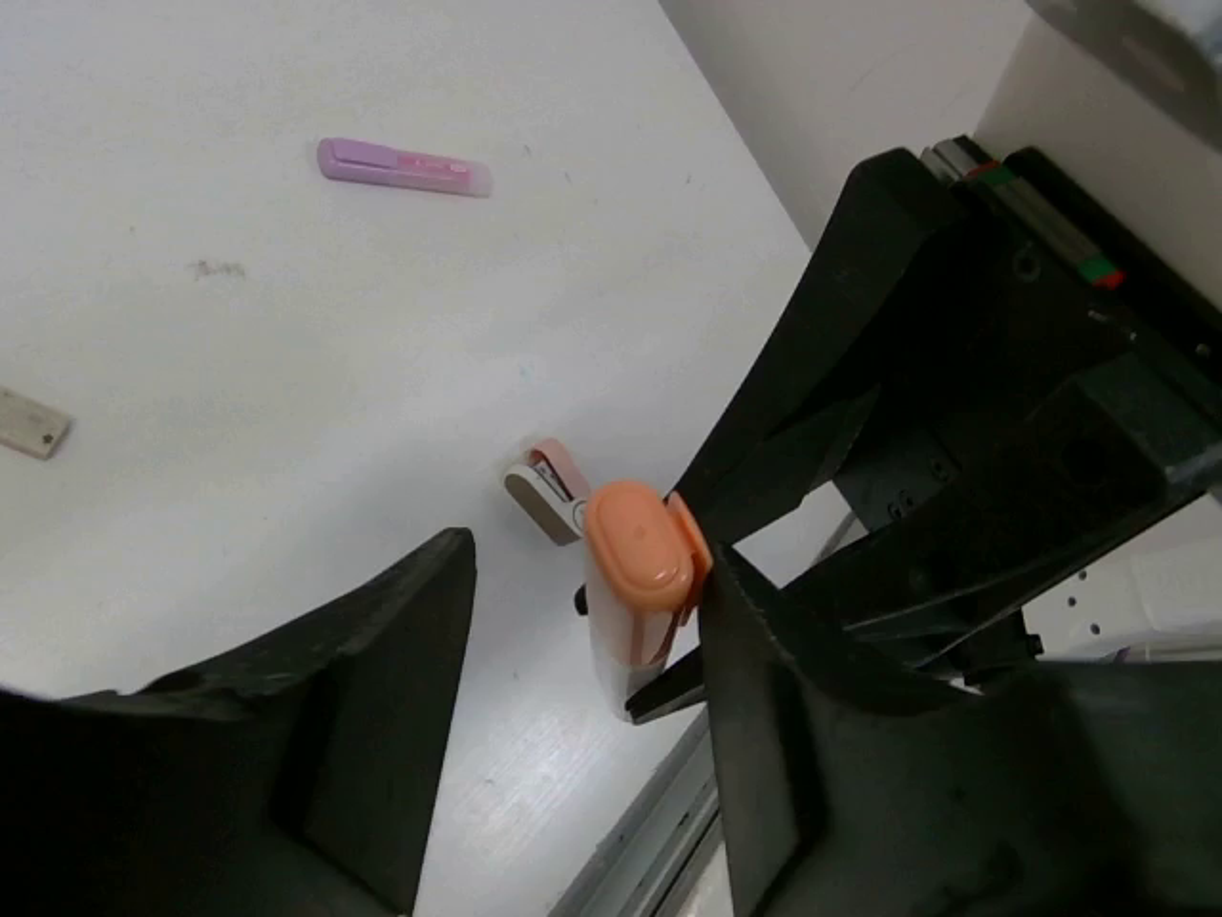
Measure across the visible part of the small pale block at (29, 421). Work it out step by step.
True span ≈ 2.2 cm
Opposite edges: (17, 449), (38, 402)
Span in the image = √((38 − 17)² + (449 − 402)²) = 51 px
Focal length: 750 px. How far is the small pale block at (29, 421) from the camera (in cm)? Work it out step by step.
Depth = focal length × true span ÷ span in the image = 750 × 2.2 ÷ 51 = 32.4 cm
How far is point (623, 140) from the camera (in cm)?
64.4
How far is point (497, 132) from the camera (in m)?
0.556
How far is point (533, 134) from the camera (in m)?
0.578
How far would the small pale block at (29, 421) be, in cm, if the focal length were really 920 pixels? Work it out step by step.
Depth = focal length × true span ÷ span in the image = 920 × 2.2 ÷ 51 = 39.7 cm
